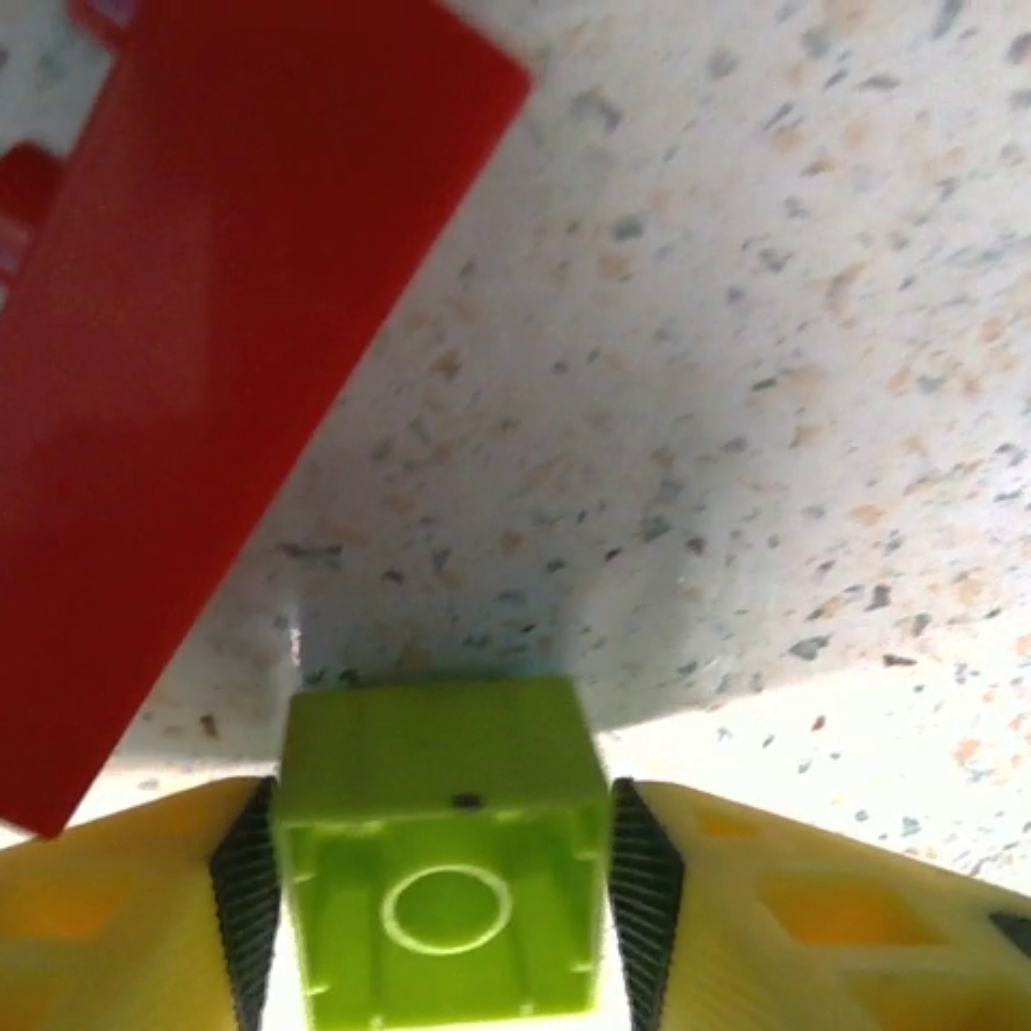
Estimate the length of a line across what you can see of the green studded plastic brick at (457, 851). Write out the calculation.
True size ≈ 3.1 cm
Endpoints: (282, 865), (606, 840)
Size in pixels = sqrt((606 - 282)^2 + (865 - 840)^2) = 325 px
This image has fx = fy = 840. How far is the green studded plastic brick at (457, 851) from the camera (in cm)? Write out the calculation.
Distance from the camera = focal length * true size / size in pixels = 840 * 3.1 / 325 = 8.0 cm
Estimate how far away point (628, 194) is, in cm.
7.6
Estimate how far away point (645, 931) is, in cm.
7.9
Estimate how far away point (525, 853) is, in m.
0.08
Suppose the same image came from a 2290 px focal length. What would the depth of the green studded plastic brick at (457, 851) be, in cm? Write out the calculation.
Distance from the camera = focal length * true size / size in pixels = 2290 * 3.1 / 325 = 21.8 cm
